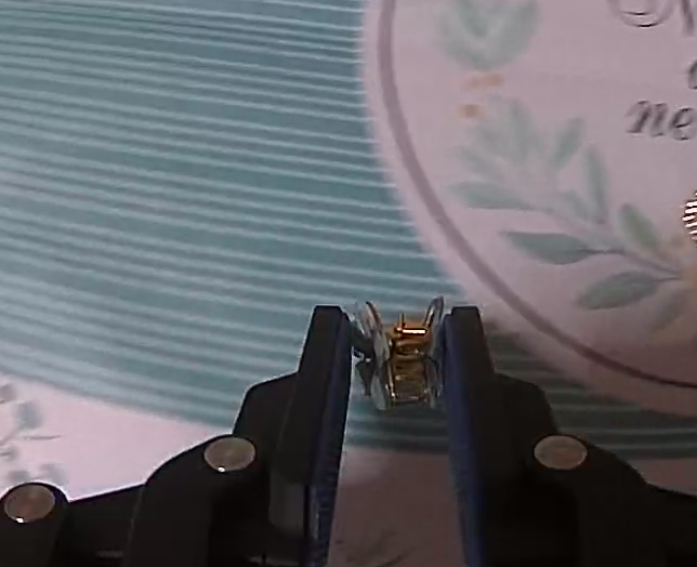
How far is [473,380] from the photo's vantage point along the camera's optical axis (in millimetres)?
99

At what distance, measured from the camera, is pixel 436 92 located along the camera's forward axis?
16.7 centimetres

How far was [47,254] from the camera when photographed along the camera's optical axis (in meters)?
0.154

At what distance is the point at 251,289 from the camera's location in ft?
0.506

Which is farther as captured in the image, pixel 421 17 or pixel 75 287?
pixel 421 17

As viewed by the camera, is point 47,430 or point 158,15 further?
point 158,15

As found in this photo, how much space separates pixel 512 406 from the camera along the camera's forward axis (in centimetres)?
9.3

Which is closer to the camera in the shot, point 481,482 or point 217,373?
point 481,482

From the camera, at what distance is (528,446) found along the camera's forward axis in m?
0.084

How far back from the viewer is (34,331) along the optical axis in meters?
0.149

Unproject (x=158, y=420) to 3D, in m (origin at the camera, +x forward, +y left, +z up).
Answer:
(0.146, 0.043, -0.032)

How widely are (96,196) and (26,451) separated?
6.6cm

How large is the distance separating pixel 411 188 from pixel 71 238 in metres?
0.085

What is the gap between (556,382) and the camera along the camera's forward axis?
150 millimetres

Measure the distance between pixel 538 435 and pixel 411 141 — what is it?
9.6cm

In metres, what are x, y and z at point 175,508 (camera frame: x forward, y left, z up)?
(0.075, 0.021, -0.028)

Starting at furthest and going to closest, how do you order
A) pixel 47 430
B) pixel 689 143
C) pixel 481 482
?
pixel 689 143 → pixel 47 430 → pixel 481 482

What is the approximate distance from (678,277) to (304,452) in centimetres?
11.7

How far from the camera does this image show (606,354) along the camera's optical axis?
15.2 cm

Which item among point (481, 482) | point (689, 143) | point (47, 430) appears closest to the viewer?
point (481, 482)

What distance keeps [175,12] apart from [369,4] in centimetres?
5.5

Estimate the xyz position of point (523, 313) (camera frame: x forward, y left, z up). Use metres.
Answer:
(0.154, -0.041, -0.008)

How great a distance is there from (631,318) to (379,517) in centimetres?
7.7
